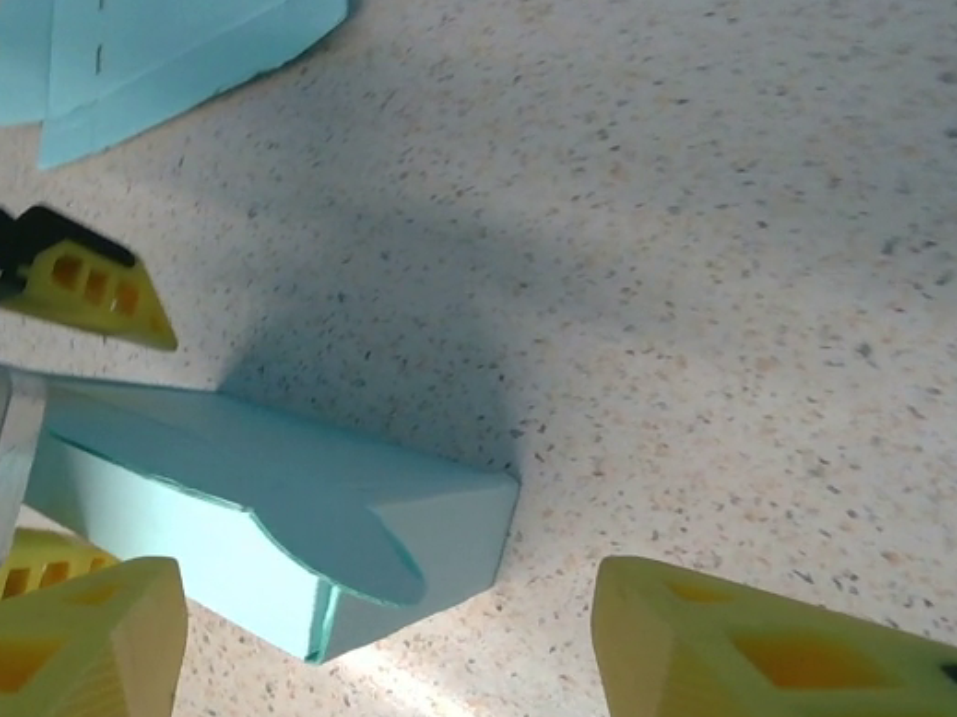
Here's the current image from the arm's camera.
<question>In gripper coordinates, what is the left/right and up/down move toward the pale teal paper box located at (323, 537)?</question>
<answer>left by 0.013 metres and down by 0.035 metres</answer>
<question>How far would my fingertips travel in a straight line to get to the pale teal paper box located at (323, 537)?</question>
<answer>0.061 metres</answer>
